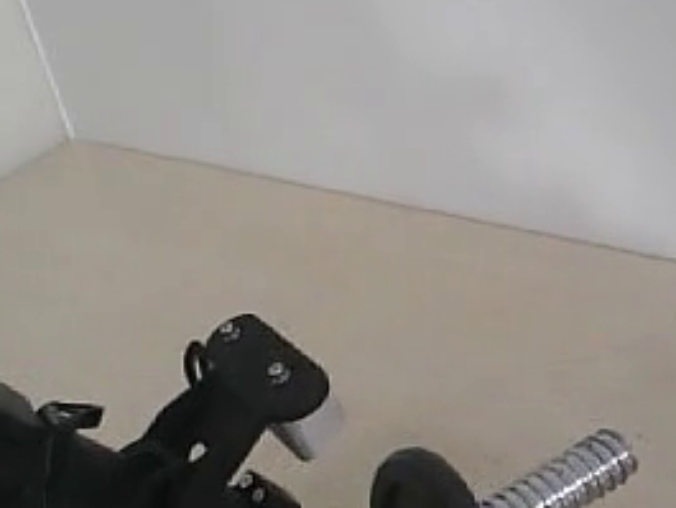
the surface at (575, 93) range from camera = 0.761 m
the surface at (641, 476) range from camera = 0.611 m
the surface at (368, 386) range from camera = 0.736 m
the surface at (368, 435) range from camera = 0.692 m
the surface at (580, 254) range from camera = 0.821 m
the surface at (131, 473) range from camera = 0.404 m
